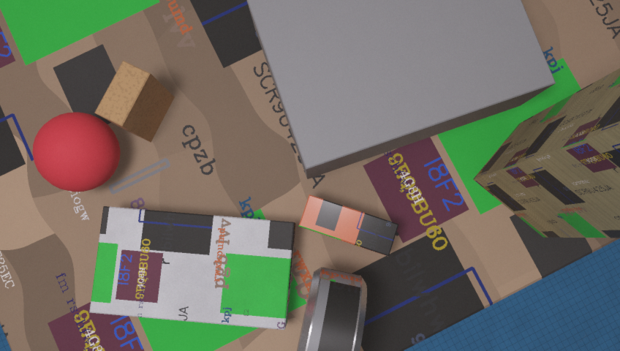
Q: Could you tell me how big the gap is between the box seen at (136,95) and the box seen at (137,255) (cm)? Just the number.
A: 5.2
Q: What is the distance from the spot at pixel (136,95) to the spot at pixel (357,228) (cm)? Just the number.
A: 17.2
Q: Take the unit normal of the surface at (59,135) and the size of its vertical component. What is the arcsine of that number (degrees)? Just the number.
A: 77
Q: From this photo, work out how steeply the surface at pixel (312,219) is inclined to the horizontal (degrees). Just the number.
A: 0
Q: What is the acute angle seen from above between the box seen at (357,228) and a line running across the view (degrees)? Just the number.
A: 18
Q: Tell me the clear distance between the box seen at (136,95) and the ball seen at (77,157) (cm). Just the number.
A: 0.4
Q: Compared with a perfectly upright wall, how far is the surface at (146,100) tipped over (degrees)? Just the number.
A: 0
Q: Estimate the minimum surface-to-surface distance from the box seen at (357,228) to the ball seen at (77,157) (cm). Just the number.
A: 13.8
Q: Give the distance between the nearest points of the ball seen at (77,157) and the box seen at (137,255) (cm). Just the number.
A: 1.6
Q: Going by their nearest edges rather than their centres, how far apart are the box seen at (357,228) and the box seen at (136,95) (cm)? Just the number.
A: 12.9
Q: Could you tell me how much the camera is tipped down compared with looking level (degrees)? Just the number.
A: 83
